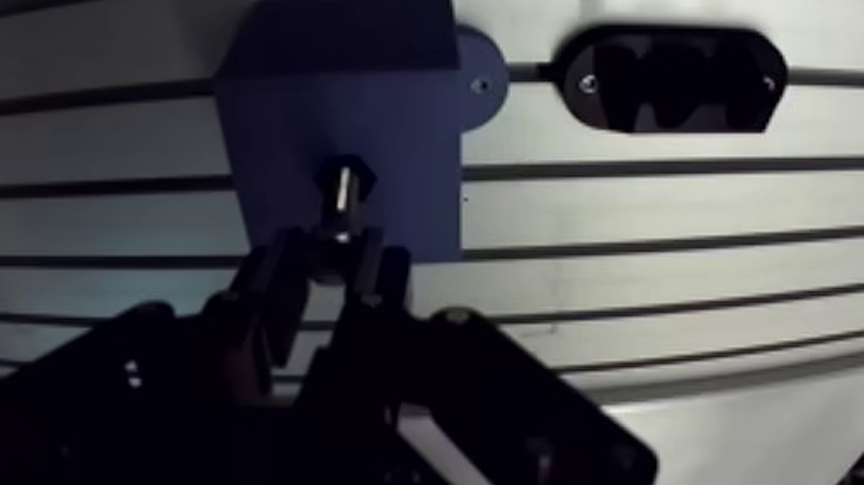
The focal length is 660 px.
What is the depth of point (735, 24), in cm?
25.0
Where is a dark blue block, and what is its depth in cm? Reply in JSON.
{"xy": [339, 75], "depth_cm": 18.5}
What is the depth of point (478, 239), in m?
0.316
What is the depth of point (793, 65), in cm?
26.2
